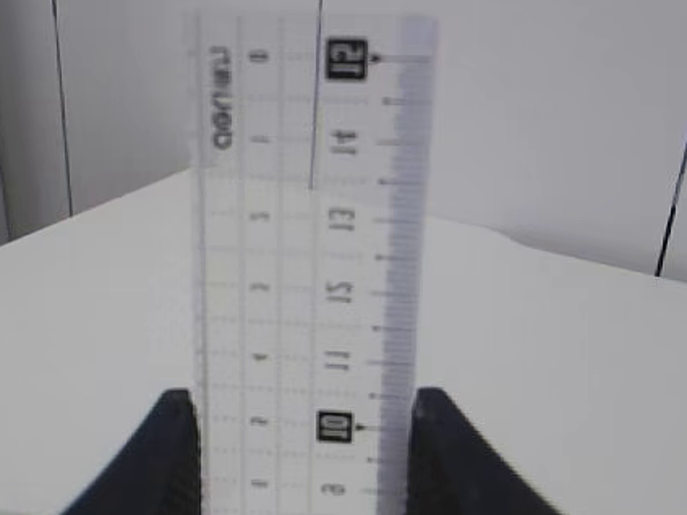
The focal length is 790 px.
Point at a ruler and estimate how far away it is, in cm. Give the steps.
Position in the image: (311, 293)
Edges: (196, 336), (415, 336)
Size in pixels = 415 − 196 = 219 px
Real size ≈ 3.1 cm
Distance = focal length × real size / size in pixels = 790 × 3.1 / 219 = 11.2 cm
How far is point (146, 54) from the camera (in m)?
1.008
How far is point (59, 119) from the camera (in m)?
1.122
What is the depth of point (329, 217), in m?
0.108
